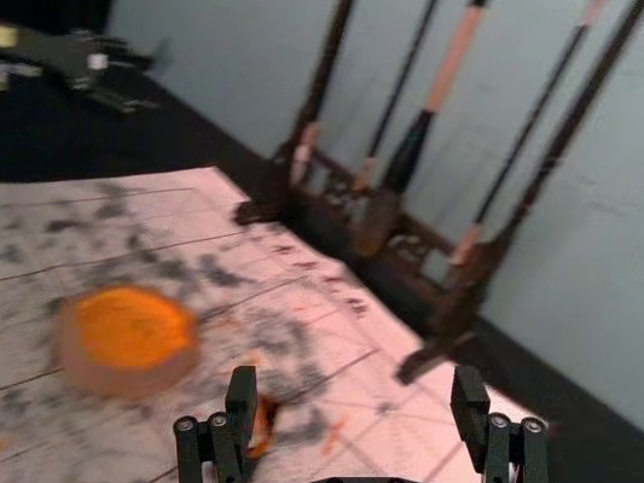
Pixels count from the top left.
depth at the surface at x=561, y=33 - 0.430 metres
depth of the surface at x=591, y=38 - 0.412 metres
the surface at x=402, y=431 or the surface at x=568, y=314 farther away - The surface at x=568, y=314
